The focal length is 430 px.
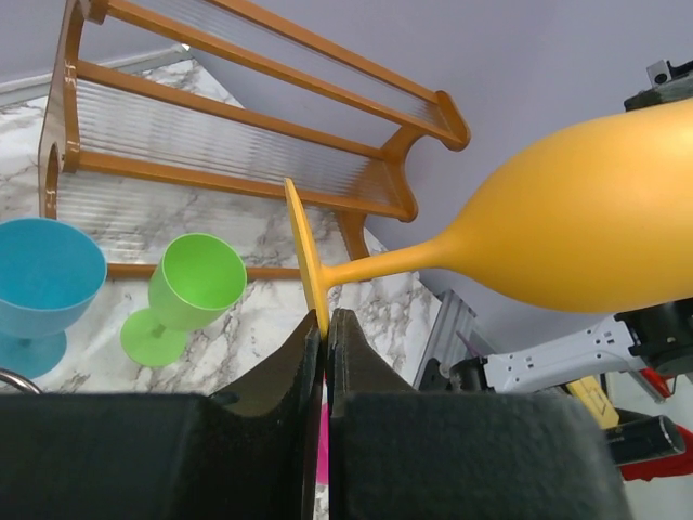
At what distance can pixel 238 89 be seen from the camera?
840 mm

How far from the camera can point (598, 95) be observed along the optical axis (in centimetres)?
63.5

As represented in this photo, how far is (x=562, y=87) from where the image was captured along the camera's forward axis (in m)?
0.65

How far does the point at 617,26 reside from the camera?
581mm

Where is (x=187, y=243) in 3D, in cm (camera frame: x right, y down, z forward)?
(-16.1, -2.2, 42.0)

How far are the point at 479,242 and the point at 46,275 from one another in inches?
14.73

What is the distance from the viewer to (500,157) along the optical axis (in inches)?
29.46

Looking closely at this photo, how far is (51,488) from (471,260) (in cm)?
14.8

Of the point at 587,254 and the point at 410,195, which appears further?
the point at 410,195

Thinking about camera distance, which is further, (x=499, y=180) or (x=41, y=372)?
(x=41, y=372)

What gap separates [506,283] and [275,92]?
30.10 inches

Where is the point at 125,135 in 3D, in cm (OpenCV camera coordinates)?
(-27.1, -15.6, 50.5)

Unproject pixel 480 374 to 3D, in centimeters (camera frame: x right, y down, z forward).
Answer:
(19.4, 16.2, 63.3)

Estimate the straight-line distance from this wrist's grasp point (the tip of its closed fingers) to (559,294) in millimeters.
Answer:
84

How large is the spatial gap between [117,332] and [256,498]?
50.8cm

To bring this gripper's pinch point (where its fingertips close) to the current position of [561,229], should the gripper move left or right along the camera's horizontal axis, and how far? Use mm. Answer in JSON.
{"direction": "right", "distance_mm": 79}

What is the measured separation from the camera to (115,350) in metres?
0.47

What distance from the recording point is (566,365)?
0.59 m

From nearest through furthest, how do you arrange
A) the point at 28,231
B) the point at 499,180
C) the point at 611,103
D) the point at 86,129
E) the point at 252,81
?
the point at 499,180 → the point at 28,231 → the point at 86,129 → the point at 611,103 → the point at 252,81

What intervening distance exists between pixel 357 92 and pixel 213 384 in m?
0.43

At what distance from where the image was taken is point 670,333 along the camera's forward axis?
491 millimetres

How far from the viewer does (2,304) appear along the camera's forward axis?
0.960 ft

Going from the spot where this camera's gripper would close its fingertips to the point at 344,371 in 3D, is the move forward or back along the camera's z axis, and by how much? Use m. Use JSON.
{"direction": "back", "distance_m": 0.059}

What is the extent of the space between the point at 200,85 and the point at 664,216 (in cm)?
82.2

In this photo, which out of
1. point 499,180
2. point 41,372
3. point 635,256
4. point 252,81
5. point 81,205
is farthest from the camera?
point 252,81

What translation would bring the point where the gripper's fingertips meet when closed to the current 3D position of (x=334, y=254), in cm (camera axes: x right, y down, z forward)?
(-2.3, -4.0, 63.6)

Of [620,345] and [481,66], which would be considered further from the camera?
[481,66]
